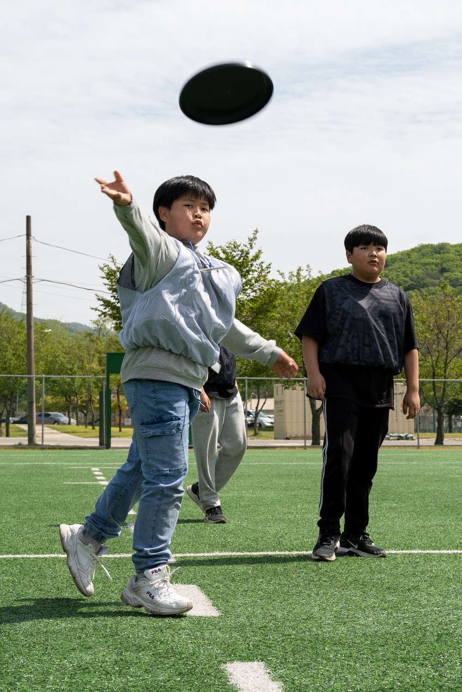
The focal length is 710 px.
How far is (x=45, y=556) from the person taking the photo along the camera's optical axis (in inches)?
165

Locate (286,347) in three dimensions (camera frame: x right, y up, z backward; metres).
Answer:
(2.51, -0.07, -32.31)

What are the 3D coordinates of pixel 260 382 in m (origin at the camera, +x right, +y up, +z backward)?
(1.47, -1.85, -35.69)

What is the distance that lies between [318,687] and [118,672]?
2.00 feet

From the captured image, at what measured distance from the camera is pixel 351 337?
4.30 metres

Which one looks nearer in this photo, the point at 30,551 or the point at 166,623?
the point at 166,623

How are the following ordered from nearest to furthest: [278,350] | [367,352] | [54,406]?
[278,350], [367,352], [54,406]

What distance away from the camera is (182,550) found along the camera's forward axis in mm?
4426

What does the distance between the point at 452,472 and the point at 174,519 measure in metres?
9.07

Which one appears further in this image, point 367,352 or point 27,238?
point 27,238

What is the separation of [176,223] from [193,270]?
13.2 inches

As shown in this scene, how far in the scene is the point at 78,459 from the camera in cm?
1409

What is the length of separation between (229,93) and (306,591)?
2.39 m

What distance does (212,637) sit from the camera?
2.57 metres

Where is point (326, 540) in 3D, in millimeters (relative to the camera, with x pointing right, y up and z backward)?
(562, -1142, -4168)

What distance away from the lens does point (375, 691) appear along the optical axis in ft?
6.73

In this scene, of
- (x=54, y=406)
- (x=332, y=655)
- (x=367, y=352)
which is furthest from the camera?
(x=54, y=406)

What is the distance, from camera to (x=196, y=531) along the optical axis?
5.24 meters

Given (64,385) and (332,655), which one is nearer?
(332,655)

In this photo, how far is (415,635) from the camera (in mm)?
2617

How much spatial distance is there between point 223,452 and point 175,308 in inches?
126

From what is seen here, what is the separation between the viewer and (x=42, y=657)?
2340mm

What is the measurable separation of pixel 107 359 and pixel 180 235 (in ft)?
49.4
